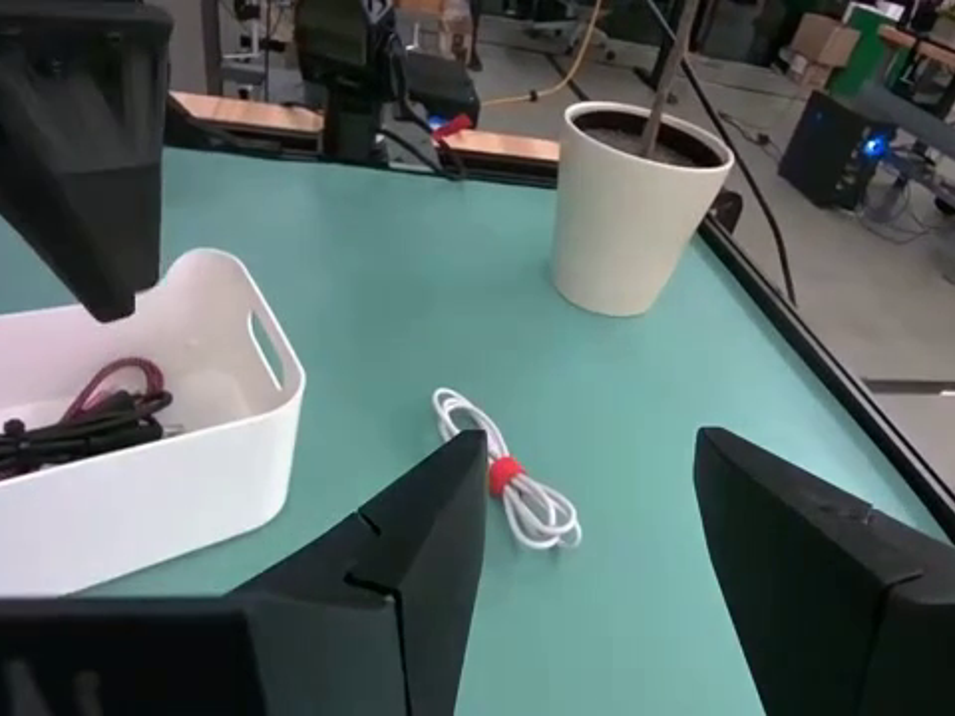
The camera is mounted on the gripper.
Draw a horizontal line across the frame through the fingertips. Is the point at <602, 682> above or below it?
below

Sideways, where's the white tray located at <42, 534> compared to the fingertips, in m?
left 0.197 m

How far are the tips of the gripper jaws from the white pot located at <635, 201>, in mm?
around 378 mm

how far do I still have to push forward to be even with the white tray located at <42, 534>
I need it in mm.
around 103 mm

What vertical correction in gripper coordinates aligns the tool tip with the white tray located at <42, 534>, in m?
down 0.090 m

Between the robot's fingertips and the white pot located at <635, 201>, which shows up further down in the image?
the robot's fingertips

